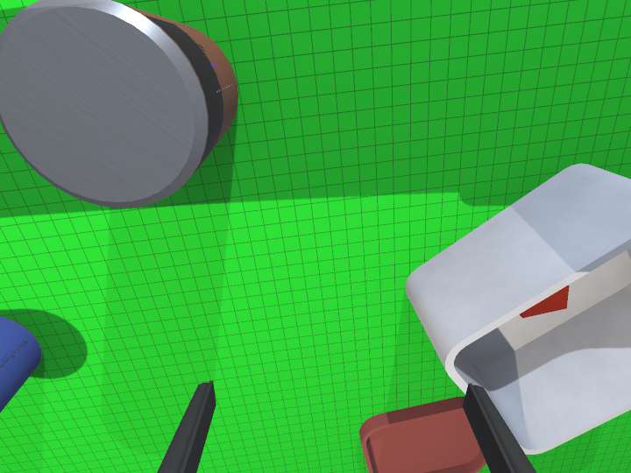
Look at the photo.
How far from the camera would you say the tray at 421,440 is? (Unit: millimeters)
390 mm
How far from the spot at pixel 167,101 is the can at 112,99? (Unit: millimeters)
19 mm
Relative to the camera, is the can at 112,99 farther off than the bin at 516,271? Yes or no?
no
How far is the spot at pixel 497,229 from me, looking through this camera? (Unit: millimeters)
272 mm
Does the spot at pixel 37,31 or the spot at pixel 82,280 sit farther from the camera?
the spot at pixel 82,280
I need to know if the spot at pixel 39,272 is closer than 200 mm to the camera. Yes or no?
no
Report the depth value at the spot at pixel 301,264. (Unit: millimeters)
291 mm
